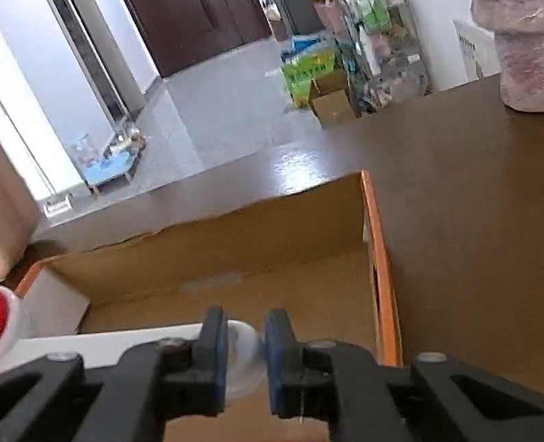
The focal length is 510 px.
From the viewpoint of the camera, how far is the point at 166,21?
14.775 ft

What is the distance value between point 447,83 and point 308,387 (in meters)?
1.901

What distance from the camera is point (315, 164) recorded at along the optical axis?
57.7 centimetres

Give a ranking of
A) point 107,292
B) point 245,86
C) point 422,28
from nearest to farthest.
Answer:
1. point 107,292
2. point 422,28
3. point 245,86

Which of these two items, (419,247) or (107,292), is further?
(107,292)

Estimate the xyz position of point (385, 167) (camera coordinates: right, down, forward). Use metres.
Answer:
(0.118, -0.055, 0.516)

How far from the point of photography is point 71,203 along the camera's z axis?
300.2cm

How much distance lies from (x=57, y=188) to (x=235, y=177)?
8.823 feet

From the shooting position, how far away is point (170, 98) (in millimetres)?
4219

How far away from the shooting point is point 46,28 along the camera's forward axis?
2.963 meters

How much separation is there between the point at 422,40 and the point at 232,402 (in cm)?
191.5

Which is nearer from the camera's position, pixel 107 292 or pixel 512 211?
pixel 512 211

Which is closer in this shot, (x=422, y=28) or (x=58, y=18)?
(x=422, y=28)

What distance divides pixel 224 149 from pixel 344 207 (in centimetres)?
250.7

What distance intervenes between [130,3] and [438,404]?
500.9 cm

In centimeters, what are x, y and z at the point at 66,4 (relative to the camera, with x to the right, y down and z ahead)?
(-157.3, -167.2, 342.4)

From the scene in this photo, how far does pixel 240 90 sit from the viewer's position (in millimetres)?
3660

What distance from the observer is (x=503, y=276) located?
13.24 inches

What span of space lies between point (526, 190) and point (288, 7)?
2.791m

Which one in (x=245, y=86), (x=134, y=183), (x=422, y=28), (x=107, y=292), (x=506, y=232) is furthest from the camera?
(x=245, y=86)

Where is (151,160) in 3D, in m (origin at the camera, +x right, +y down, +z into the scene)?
(-0.760, -0.380, 3.135)

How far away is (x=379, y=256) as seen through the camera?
0.296 metres

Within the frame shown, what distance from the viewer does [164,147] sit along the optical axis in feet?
10.628
